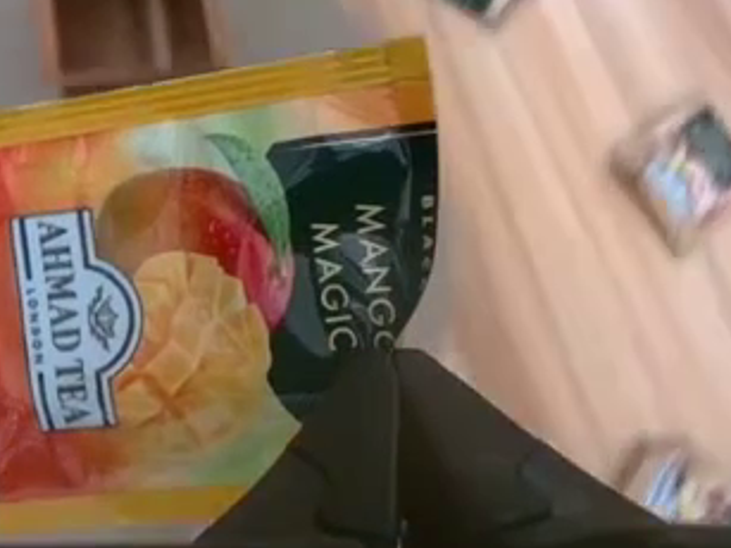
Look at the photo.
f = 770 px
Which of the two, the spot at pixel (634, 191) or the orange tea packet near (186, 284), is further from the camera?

The spot at pixel (634, 191)

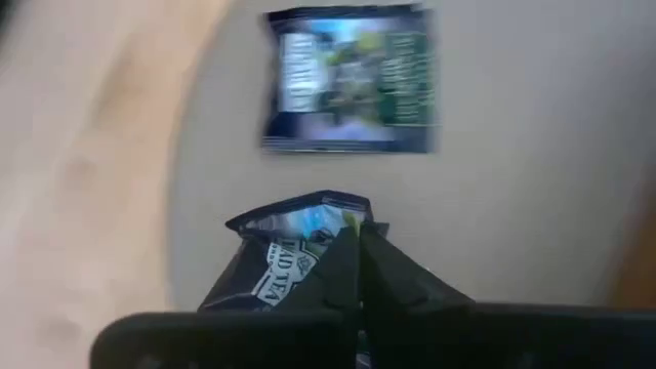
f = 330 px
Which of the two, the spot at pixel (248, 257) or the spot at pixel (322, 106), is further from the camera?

The spot at pixel (322, 106)

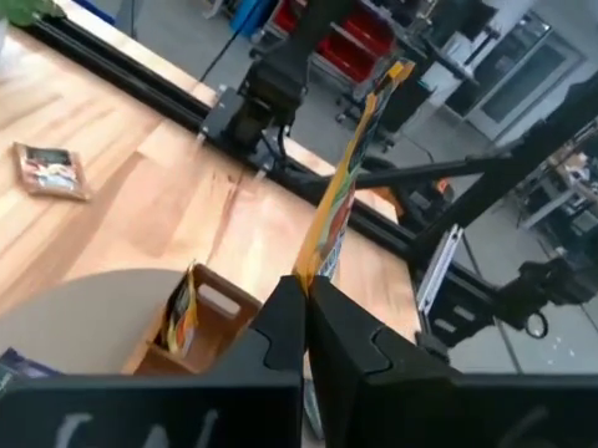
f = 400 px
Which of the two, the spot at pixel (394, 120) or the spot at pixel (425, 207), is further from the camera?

The spot at pixel (394, 120)

